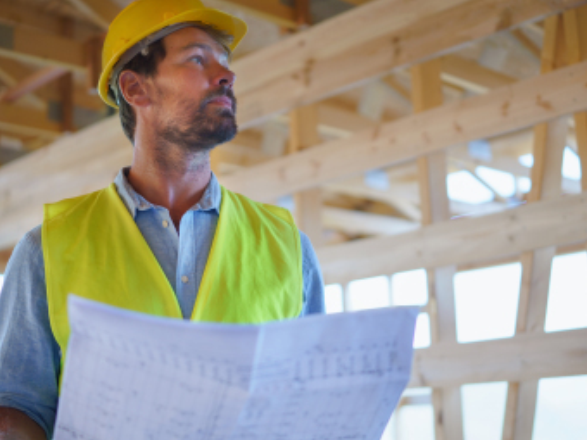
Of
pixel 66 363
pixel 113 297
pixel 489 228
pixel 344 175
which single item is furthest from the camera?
pixel 344 175

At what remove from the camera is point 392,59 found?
3678 millimetres

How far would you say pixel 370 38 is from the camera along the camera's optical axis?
380 centimetres

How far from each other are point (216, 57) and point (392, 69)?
1.94 metres

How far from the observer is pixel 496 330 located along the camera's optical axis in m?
8.07

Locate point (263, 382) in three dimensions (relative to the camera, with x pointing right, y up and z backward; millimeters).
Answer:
(-37, -197, -1047)

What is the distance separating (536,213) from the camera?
3111mm

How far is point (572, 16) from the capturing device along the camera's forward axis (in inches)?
122

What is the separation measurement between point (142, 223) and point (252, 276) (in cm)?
25

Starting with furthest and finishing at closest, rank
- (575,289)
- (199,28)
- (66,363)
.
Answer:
1. (575,289)
2. (199,28)
3. (66,363)

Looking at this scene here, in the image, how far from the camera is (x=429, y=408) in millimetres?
8762

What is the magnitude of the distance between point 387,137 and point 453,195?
412cm

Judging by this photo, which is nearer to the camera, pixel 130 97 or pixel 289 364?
pixel 289 364

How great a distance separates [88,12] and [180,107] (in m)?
2.86

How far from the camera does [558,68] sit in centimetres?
315

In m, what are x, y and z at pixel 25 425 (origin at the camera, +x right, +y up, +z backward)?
(-0.43, -0.33, -1.39)

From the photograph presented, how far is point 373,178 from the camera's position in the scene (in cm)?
694

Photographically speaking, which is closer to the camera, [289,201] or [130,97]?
[130,97]

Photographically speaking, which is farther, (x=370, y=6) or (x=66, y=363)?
(x=370, y=6)

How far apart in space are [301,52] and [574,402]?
5.06 meters

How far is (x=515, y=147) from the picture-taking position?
665cm

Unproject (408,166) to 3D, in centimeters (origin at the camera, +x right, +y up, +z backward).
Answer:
(99, 46, -742)

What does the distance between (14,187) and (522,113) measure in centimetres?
400
